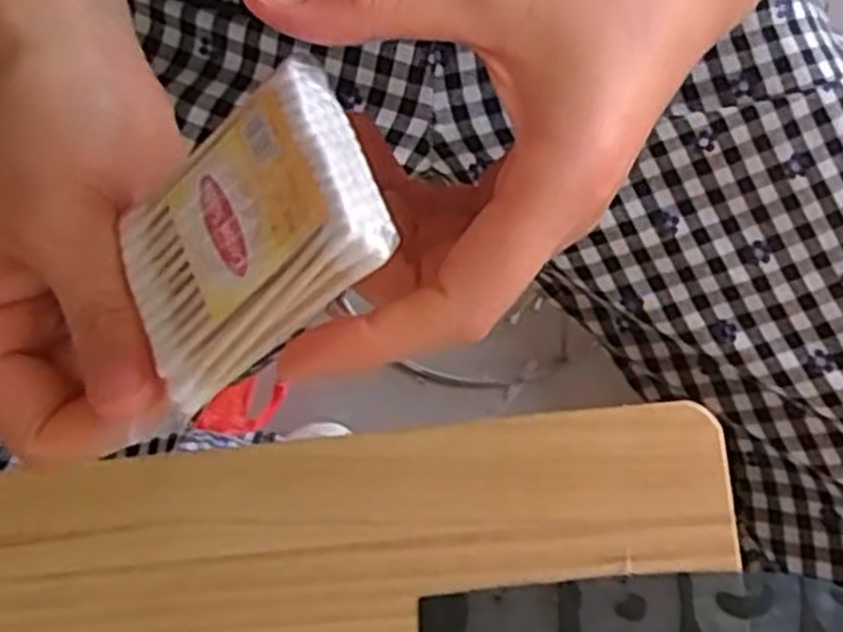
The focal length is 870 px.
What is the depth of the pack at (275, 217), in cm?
21.0
